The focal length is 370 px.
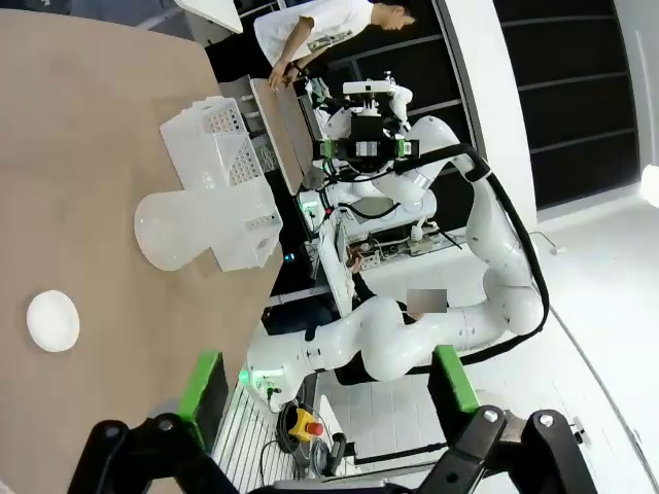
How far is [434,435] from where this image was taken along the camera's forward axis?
2673 mm

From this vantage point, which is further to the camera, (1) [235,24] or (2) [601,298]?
(2) [601,298]

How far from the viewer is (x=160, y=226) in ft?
1.34

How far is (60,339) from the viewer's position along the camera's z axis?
0.830 feet

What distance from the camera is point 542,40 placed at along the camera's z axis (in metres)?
3.69

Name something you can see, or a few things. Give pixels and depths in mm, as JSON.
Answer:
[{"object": "small white cap", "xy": [51, 320], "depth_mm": 250}, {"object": "empty frosted conical flask", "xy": [180, 232], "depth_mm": 411}]

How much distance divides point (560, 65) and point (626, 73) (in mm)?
1290

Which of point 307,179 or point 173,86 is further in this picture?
point 307,179

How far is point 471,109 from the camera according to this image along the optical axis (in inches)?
170.13

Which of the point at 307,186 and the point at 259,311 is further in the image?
the point at 307,186

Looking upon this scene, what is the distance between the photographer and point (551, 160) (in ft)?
14.60

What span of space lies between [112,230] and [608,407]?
3309 mm

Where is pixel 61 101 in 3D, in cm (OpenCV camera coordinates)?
(-29.0, -16.6, 30.9)

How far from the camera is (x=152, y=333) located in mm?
398

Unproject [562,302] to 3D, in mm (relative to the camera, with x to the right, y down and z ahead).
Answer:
(2476, 510, 3364)

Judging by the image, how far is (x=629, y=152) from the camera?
4.26m

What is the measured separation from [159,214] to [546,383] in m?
3.27

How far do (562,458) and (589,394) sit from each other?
3293mm
